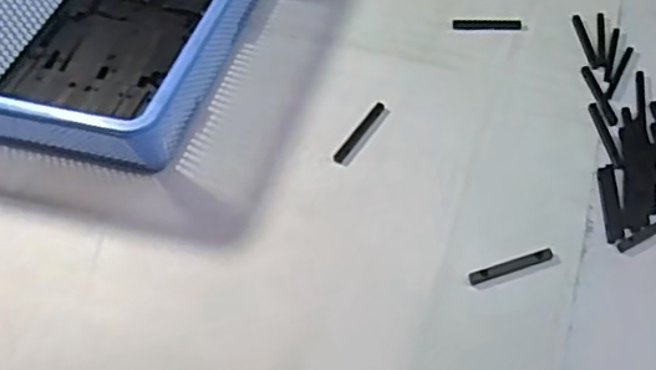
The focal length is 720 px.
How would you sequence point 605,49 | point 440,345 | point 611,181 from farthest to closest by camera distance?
point 605,49, point 611,181, point 440,345

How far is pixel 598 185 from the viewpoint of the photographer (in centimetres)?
63.9

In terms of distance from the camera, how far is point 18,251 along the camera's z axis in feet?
2.173

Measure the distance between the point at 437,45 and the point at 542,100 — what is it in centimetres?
12.7

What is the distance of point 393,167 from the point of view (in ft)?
2.207

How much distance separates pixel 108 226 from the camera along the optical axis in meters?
0.664

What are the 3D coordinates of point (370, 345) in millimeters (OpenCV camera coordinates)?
(36, 126, 588)

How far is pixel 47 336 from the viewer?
0.616 m

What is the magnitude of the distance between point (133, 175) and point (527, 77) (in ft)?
1.272

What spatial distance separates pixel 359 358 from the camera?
0.585 metres

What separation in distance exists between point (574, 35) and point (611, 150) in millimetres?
157

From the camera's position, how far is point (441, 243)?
2.063ft

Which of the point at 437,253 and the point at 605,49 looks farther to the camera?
the point at 605,49

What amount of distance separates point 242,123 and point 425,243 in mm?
217

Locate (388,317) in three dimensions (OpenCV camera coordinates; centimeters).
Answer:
(5.2, 10.6, 59.9)

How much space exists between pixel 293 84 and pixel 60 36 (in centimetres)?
23.9

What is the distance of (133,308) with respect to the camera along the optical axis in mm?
619

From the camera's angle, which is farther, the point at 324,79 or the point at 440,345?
the point at 324,79

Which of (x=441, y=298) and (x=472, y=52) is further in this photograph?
(x=472, y=52)

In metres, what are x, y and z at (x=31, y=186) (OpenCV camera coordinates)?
(-0.253, -0.003, 0.701)

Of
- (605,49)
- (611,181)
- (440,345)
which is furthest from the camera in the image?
(605,49)

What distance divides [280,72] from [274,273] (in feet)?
0.733

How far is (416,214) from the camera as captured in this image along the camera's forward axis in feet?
2.121
